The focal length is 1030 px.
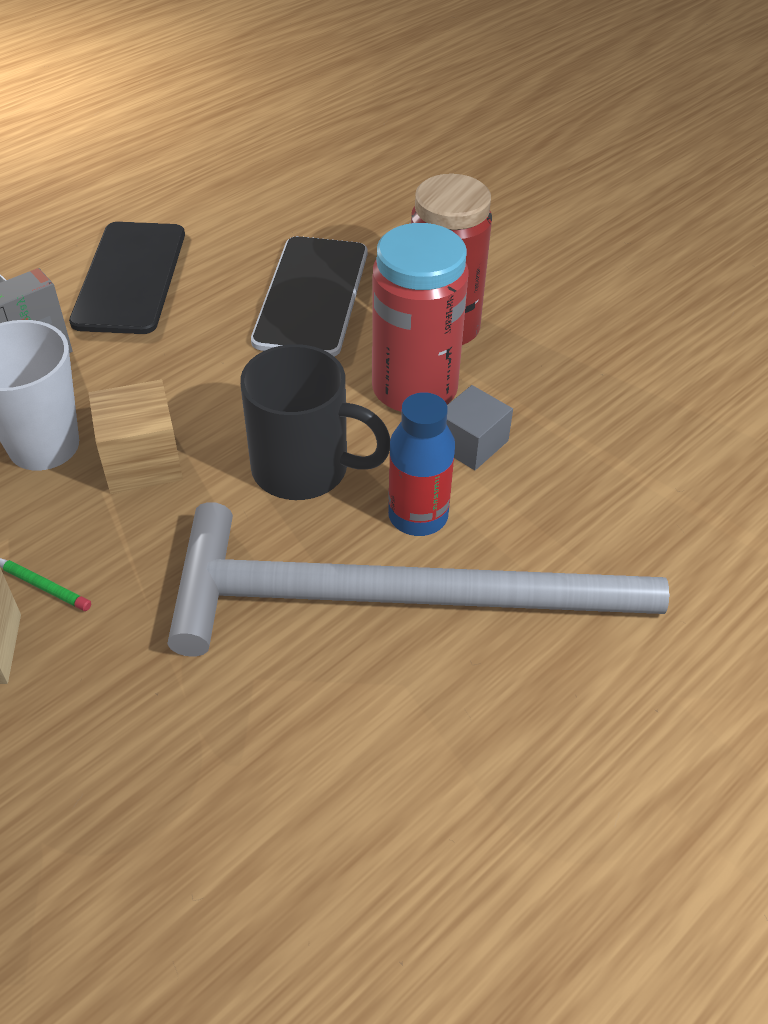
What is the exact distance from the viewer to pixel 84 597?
69.6 centimetres

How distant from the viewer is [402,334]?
2.467 ft

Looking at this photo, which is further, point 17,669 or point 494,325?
point 494,325

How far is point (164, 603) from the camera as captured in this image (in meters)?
0.69

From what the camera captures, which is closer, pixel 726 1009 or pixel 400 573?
pixel 726 1009

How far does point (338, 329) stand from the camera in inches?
34.31

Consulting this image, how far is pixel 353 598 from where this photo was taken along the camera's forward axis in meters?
0.68

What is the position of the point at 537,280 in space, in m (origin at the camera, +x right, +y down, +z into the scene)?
(0.140, -0.210, 0.933)

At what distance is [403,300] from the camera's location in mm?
729

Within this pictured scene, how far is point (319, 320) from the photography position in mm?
879

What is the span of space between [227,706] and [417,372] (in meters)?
0.29

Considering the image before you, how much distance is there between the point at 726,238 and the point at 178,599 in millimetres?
641

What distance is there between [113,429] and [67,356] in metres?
0.06

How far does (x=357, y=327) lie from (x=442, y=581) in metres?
0.30

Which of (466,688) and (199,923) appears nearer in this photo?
(199,923)

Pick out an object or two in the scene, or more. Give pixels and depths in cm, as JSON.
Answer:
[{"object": "block", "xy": [478, 426], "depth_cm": 75.8}, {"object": "bottle", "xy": [421, 466], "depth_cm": 68.1}]

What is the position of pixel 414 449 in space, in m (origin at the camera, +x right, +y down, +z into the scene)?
(0.020, -0.041, 0.676)

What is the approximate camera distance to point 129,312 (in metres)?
0.88
